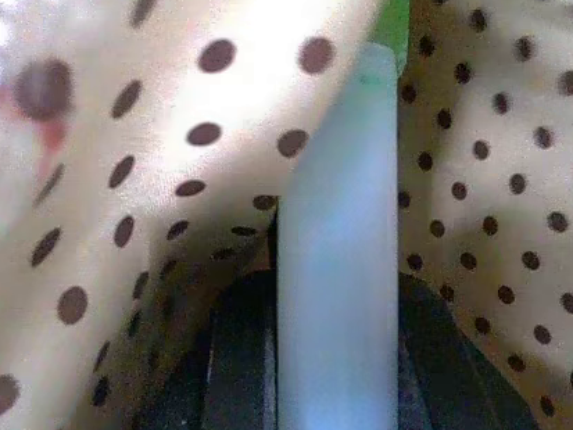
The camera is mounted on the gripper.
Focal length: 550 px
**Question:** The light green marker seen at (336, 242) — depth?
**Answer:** 6.7 cm

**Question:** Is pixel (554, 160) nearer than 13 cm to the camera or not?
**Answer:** yes

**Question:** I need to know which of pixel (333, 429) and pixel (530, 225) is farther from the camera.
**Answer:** pixel (530, 225)

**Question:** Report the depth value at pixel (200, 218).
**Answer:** 7.0 cm

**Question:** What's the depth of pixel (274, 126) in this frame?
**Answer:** 6.2 cm

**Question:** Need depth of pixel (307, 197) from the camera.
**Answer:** 6.7 cm

